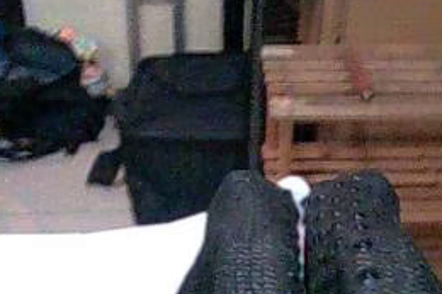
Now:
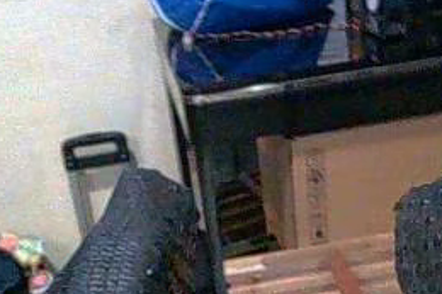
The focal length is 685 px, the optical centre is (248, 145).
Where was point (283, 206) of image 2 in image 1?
[314, 12]
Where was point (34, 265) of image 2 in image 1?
[87, 60]
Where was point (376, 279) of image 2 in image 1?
[378, 70]
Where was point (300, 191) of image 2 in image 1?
[330, 0]
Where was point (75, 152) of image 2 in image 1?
out of view
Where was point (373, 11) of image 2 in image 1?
out of view
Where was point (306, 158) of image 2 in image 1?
out of view
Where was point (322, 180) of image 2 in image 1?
out of view
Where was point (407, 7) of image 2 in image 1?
out of view
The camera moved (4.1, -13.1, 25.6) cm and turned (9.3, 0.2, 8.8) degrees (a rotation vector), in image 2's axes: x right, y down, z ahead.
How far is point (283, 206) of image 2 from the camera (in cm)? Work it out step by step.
Same point in image 1: (314, 12)
Lens distortion: small
Corrected for the turn = (314, 12) rotated by (-9.3, -0.2, -8.8) degrees = (298, 116)
Parallax in y = 116 − 206 = -90 px
Pixels from centre = 116 − 145 = -29 px
Depth = (focal length × move down − pixels from centre × move ahead) ÷ parallax = (685 × (-13.1) − (-29) × 25.6) ÷ (-90) = (-8973.5 − (-742.4)) ÷ (-90) = -8231.1 ÷ (-90) = 91.5 cm
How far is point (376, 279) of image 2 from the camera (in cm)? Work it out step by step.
Same point in image 1: (378, 70)
Lens distortion: small
Corrected for the turn = (378, 70) rotated by (-9.3, -0.2, -8.8) degrees = (370, 162)
Parallax in y = 162 − 279 = -117 px
Pixels from centre = 162 − 145 = 17 px
Depth = (focal length × move down − pixels from centre × move ahead) ÷ parallax = (685 × (-13.1) − 17 × 25.6) ÷ (-117) = (-8973.5 − 435.2) ÷ (-117) = -9408.7 ÷ (-117) = 80.4 cm
